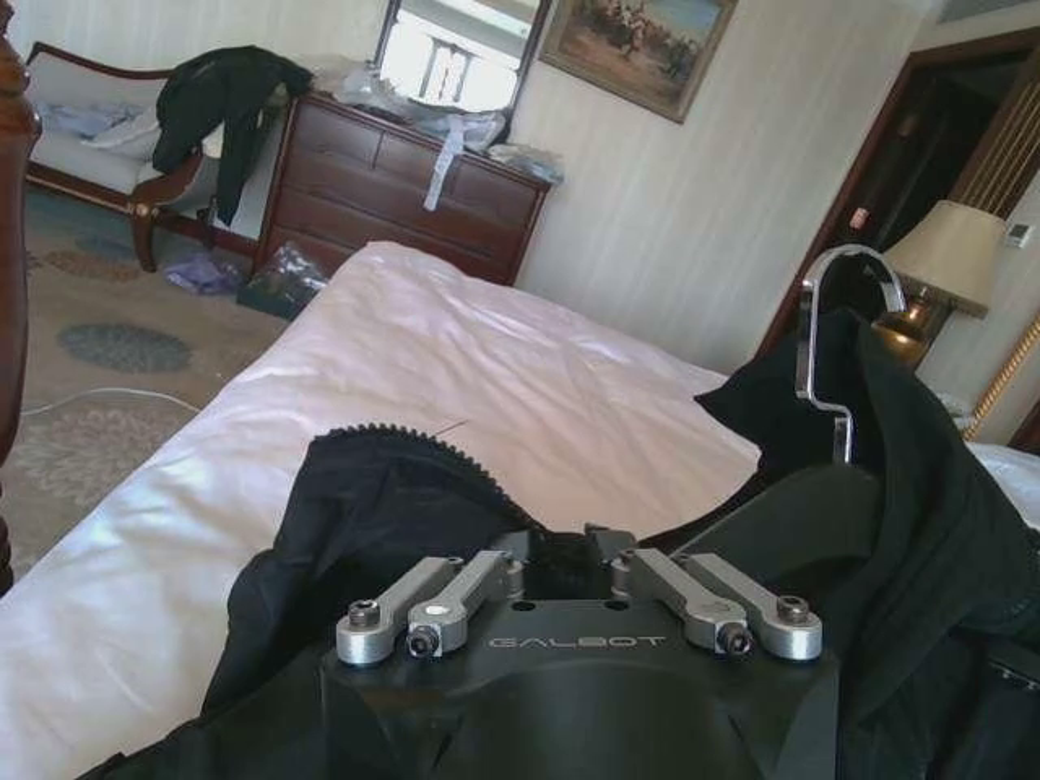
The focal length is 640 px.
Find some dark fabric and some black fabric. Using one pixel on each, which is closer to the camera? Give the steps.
Dark fabric: at (951, 564), depth ≈ 27.7 cm
Black fabric: at (225, 85), depth ≈ 234.4 cm
Compare the depths: 27.7 < 234.4
Answer: dark fabric
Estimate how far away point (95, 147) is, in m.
2.46
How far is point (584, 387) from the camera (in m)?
1.06
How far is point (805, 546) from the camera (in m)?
0.27
